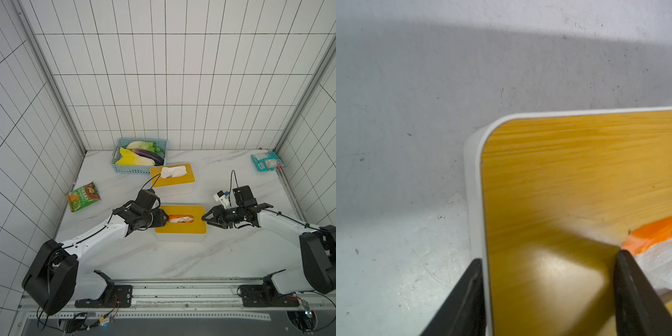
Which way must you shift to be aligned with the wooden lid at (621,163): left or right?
right
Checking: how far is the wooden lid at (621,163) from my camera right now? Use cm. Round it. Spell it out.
nine centimetres
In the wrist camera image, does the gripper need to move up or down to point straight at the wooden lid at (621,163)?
up
